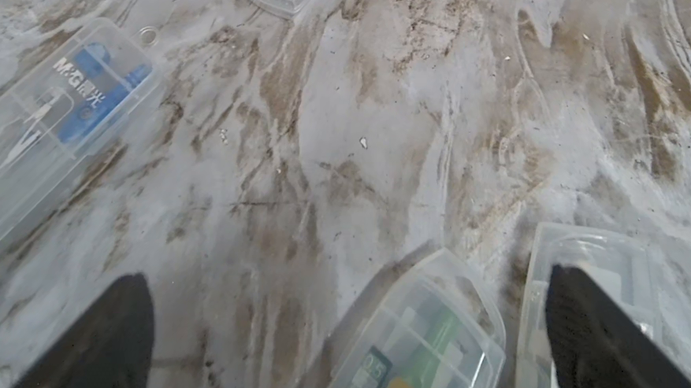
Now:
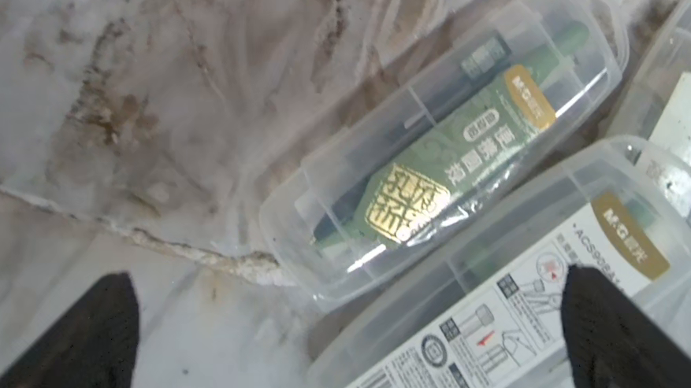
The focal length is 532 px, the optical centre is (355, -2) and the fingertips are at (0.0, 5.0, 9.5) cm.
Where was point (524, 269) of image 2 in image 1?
out of view
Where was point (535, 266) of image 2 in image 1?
out of view
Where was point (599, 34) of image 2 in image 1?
[467, 317]
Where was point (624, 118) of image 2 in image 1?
out of view
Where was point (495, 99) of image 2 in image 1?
out of view
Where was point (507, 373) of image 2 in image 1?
out of view
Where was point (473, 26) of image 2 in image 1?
[348, 347]
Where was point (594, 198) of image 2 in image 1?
out of view
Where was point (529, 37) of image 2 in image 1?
[405, 341]
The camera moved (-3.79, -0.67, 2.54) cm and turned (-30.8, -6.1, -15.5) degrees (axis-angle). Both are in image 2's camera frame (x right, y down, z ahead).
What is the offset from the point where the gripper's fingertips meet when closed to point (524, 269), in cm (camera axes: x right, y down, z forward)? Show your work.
Same point in image 1: out of view, so can't triangulate
Depth ≈ 15.9 cm
Right of the camera ≈ 5.1 cm
Down from the camera ≈ 7.6 cm
Offset = (right, down, depth) - fingertips = (5.1, 7.6, 15.9) - (0.0, 5.0, 9.5) = (5.1, 2.6, 6.4) cm
Between the fingers? no
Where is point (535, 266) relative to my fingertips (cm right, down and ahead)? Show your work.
Same point in image 1: out of view, so can't triangulate
Depth ≈ 15.8 cm
Right of the camera ≈ 5.4 cm
Down from the camera ≈ 7.4 cm
Offset = (right, down, depth) - fingertips = (5.4, 7.4, 15.8) - (0.0, 5.0, 9.5) = (5.4, 2.4, 6.3) cm
Between the fingers? no
